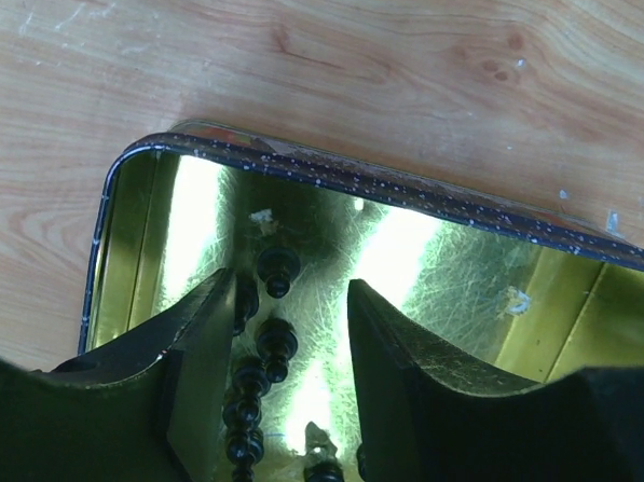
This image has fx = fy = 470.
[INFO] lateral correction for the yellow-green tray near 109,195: left
